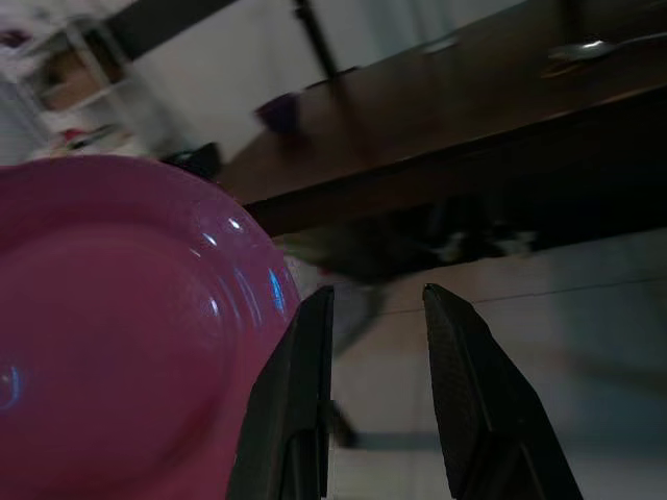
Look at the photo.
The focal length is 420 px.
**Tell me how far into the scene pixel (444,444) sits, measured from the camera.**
approximately 3.4 inches

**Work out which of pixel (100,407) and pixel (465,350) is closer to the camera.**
pixel (465,350)

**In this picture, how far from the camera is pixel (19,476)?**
approximately 6.1 inches

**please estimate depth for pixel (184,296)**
approximately 7.5 inches

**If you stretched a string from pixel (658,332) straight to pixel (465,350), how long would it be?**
approximately 42.5 inches

